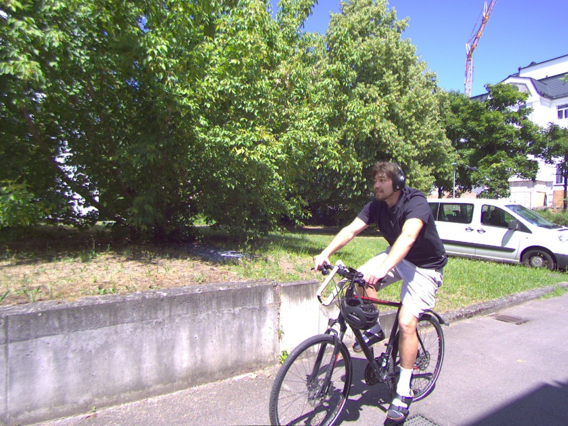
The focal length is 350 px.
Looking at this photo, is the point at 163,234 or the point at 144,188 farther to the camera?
the point at 163,234

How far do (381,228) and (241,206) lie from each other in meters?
5.19

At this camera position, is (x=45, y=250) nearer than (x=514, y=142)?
Yes

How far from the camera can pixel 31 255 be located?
432 centimetres

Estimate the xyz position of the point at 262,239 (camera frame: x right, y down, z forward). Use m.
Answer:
(-0.51, 0.58, 7.82)

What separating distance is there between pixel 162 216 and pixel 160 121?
1.84 m

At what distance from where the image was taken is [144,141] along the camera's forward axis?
4521 mm

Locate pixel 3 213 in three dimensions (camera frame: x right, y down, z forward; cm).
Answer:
(-328, 0, 393)

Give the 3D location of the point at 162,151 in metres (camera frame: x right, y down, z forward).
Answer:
(-1.70, -0.83, 4.81)

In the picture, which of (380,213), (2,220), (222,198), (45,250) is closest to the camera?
(380,213)

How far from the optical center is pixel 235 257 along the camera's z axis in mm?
4449

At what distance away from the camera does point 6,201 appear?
399 cm

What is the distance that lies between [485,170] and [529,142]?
3.24 m

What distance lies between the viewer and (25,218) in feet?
14.4

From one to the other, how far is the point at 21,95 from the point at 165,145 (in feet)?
6.18

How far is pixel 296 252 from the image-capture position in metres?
6.52

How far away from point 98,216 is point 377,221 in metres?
5.18

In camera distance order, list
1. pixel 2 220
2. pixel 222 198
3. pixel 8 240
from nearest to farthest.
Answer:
1. pixel 2 220
2. pixel 8 240
3. pixel 222 198

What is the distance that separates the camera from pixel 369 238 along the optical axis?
9.42 feet

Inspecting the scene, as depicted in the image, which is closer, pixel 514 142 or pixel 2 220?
pixel 2 220

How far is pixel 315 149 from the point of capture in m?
6.56

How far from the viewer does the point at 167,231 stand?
6.77 metres

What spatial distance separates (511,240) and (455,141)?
779 inches
